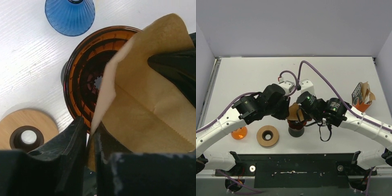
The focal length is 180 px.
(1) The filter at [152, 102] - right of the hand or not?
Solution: yes
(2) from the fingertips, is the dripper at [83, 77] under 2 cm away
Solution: no
